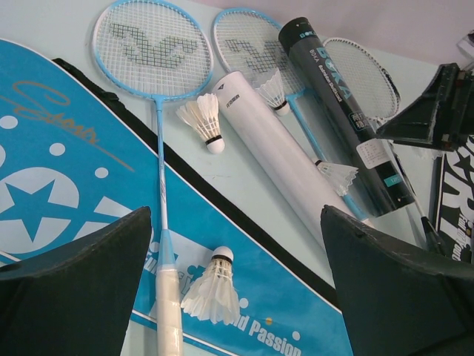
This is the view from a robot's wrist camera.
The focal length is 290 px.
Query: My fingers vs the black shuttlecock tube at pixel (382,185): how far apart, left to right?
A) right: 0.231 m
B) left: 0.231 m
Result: A
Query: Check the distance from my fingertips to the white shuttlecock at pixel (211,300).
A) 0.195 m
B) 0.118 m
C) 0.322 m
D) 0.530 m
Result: A
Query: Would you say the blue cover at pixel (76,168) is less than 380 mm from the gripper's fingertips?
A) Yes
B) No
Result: A
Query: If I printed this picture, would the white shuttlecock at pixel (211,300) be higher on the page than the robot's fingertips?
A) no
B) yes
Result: A
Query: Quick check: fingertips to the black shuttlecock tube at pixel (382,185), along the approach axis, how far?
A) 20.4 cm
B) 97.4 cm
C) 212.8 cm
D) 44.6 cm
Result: A
